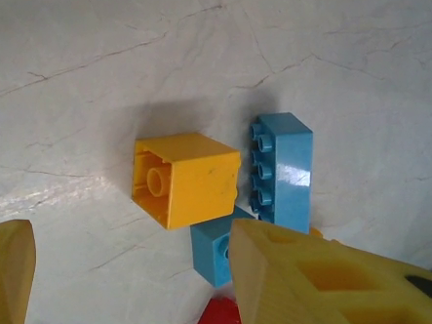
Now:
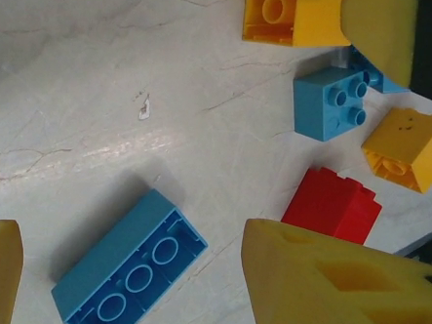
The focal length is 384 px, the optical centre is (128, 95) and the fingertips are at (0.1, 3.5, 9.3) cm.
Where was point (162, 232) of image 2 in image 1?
out of view
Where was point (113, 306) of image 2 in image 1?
out of view
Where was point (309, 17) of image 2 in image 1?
[184, 201]
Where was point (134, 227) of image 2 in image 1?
out of view
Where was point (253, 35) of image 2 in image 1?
[139, 199]
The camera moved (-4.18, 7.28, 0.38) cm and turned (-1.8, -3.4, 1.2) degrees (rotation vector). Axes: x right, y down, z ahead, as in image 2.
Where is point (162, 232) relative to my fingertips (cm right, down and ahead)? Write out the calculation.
Match in image 1: out of view, so can't triangulate
Depth ≈ 16.7 cm
Right of the camera = (x − centre x) × depth ÷ focal length = (162 − 128) × 16.7 ÷ 384 = 1.5 cm
Down from the camera = (y − centre y) × depth ÷ focal length = (232 − 95) × 16.7 ÷ 384 = 6.0 cm
Offset = (right, down, depth) − fingertips = (1.5, 6.0, 16.7) − (0.1, 3.5, 9.3) = (1.4, 2.5, 7.4) cm
Between the fingers? no
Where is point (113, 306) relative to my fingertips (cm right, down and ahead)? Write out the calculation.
Match in image 1: out of view, so can't triangulate
Depth ≈ 16.2 cm
Right of the camera = (x − centre x) × depth ÷ focal length = (113 − 128) × 16.2 ÷ 384 = -0.6 cm
Down from the camera = (y − centre y) × depth ÷ focal length = (306 − 95) × 16.2 ÷ 384 = 8.9 cm
Offset = (right, down, depth) − fingertips = (-0.6, 8.9, 16.2) − (0.1, 3.5, 9.3) = (-0.7, 5.4, 6.9) cm
Between the fingers? no
